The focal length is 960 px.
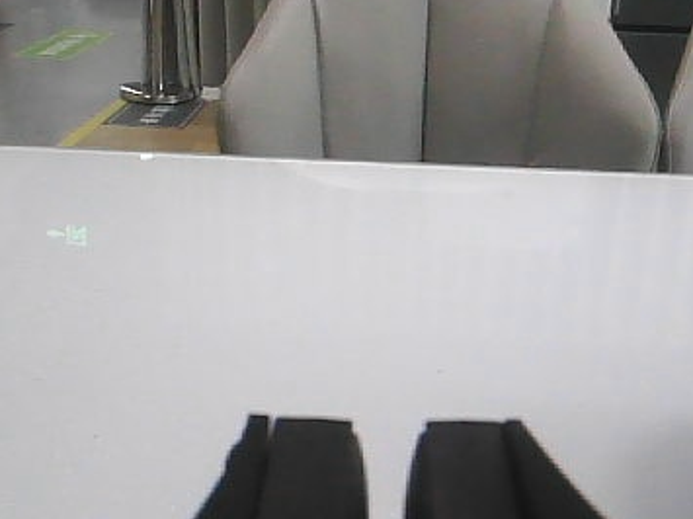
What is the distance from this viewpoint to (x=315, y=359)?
52.7 centimetres

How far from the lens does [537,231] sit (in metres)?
0.71

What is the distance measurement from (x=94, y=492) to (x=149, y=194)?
0.38m

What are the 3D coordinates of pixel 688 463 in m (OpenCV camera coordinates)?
(0.157, 0.094, 0.437)

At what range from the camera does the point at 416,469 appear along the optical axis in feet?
0.36

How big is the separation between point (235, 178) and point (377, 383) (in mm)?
346

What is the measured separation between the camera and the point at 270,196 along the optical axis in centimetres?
76.8

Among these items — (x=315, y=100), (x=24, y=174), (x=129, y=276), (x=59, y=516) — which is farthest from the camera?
(x=315, y=100)

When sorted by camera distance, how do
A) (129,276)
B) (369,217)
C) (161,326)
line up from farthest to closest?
1. (369,217)
2. (129,276)
3. (161,326)

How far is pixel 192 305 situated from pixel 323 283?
0.281 ft

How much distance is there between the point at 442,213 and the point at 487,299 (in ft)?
0.50

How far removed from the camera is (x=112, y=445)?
1.471 feet

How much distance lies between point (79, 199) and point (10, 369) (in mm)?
261

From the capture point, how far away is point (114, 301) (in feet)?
1.93

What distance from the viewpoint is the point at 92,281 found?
0.61m

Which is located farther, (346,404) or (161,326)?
(161,326)

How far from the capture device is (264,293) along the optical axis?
604 millimetres

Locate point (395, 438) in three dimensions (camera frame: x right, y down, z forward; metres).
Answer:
(0.023, 0.085, 0.457)

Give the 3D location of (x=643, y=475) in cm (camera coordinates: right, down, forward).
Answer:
(13.4, 9.7, 42.9)

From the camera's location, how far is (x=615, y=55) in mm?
1016

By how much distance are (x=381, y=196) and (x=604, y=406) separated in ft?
1.10

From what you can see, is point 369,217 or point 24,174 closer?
point 369,217

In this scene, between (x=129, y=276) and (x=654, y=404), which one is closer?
(x=654, y=404)
